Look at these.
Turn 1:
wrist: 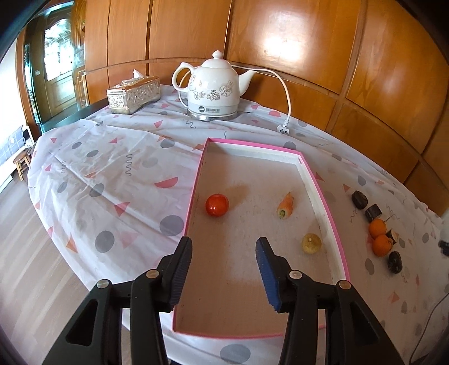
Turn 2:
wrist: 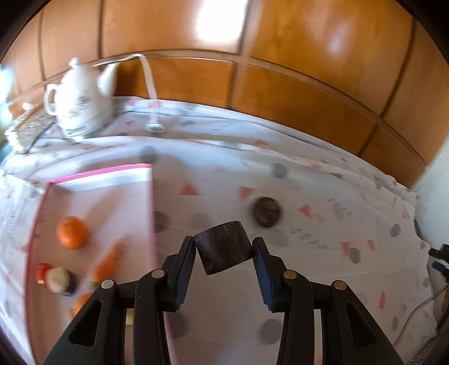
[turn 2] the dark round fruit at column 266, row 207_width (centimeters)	4
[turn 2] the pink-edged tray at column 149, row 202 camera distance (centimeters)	18
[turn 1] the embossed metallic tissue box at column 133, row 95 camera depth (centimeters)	43
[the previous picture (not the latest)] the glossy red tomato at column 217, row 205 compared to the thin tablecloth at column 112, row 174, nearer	glossy red tomato
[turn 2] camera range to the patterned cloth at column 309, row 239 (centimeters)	22
